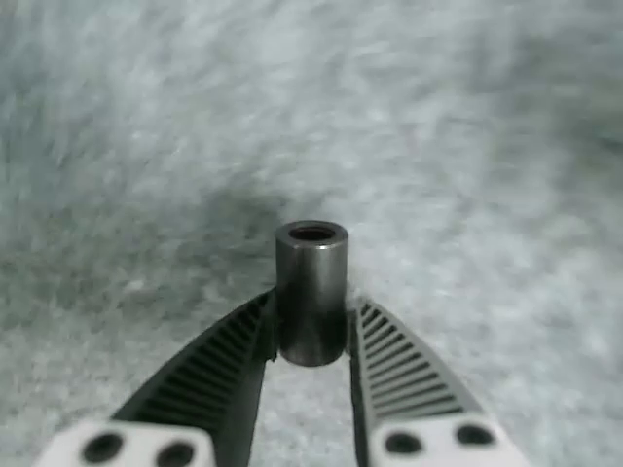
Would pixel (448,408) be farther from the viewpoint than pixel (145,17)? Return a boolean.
false

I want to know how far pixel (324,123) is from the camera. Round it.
around 5 inches

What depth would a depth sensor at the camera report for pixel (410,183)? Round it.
around 5 inches

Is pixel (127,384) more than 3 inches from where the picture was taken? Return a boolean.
true

